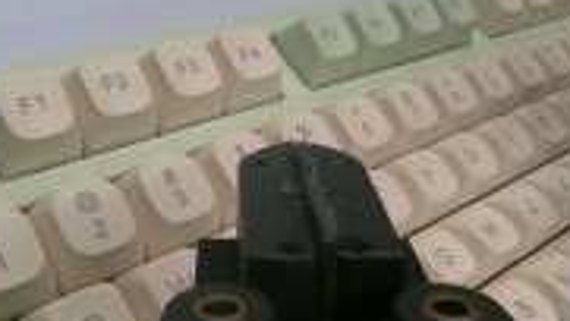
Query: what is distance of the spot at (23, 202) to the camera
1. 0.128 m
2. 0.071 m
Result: 1
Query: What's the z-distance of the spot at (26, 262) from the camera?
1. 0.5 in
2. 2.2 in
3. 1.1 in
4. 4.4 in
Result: 4
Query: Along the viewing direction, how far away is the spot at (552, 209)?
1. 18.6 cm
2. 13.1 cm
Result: 1
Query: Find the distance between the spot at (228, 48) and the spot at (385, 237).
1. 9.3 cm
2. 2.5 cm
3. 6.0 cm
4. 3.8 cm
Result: 1
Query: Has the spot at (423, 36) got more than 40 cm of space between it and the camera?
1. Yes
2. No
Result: 2
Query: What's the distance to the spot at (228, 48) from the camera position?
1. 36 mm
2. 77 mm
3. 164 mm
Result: 3
